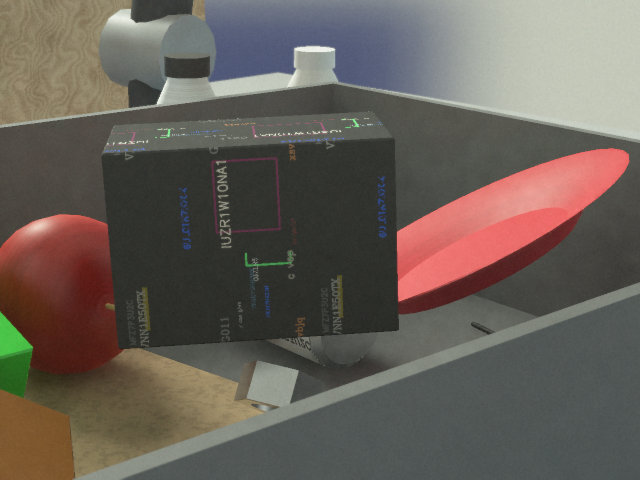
**Question:** Estimate how far from the lens the box @ (251,229) is. Answer in mm. Just the number.
**Answer:** 486

**Question:** Of the nut @ (274,386) and the point at (569,140), which sits deeper in the scene?
**Answer:** point at (569,140)

**Question:** What's the camera's distance to the plate @ (498,228)? Answer in mm. Just the number.
**Answer:** 621

**Question:** Distance of the point at (104,50) from the lens? Answer in mm. Just the number.
**Answer:** 1027

